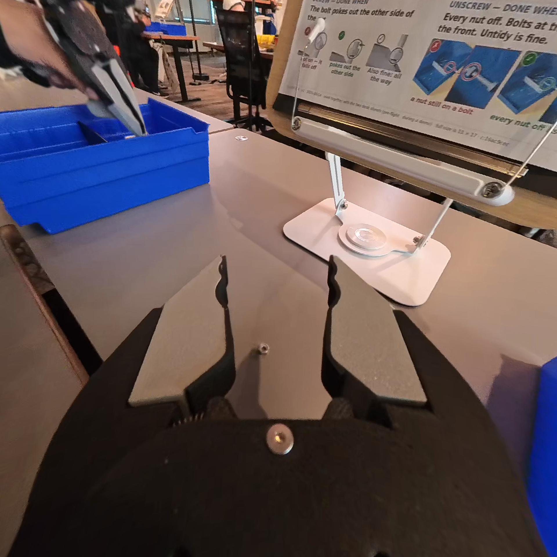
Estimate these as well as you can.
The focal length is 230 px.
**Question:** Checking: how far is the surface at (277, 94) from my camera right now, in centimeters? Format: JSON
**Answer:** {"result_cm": 28.0}

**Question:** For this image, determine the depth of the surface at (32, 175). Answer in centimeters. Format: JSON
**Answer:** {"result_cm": 27.3}

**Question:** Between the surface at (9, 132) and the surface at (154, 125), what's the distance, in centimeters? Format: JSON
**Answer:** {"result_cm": 23.1}

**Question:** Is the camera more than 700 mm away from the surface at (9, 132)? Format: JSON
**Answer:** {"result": false}

